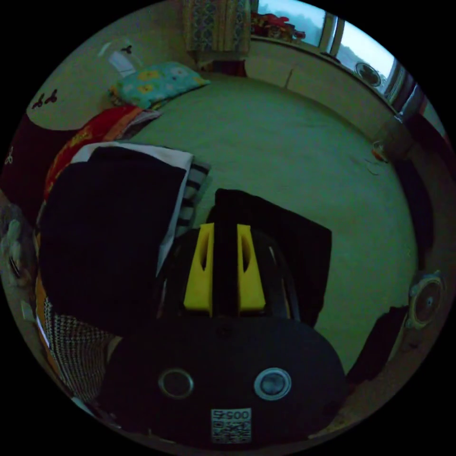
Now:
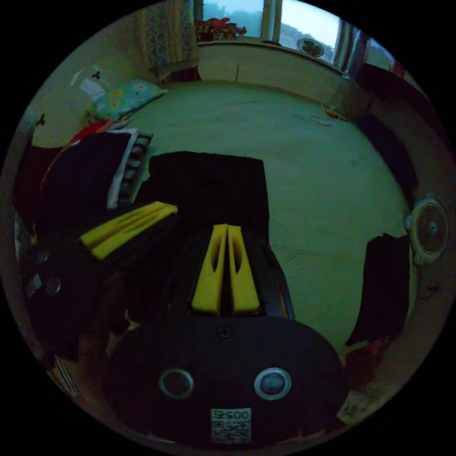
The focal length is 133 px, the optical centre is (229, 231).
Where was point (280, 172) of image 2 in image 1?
[339, 254]
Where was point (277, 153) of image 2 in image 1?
[340, 226]
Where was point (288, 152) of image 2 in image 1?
[348, 224]
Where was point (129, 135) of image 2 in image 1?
[184, 170]
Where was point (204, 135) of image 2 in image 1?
[270, 177]
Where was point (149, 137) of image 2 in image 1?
[205, 171]
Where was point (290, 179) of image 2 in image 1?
[344, 263]
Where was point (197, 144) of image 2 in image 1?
[264, 192]
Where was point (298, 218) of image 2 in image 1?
[339, 304]
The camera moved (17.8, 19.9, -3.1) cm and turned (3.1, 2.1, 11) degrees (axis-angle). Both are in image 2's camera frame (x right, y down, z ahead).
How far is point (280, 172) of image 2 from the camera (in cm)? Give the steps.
In image 1: (339, 254)
Lens distortion: too large to triangulate
Depth by eye ≈ 36.1 cm
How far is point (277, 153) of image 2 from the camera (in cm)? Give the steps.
In image 1: (340, 226)
Lens distortion: too large to triangulate
Depth by eye ≈ 39.3 cm
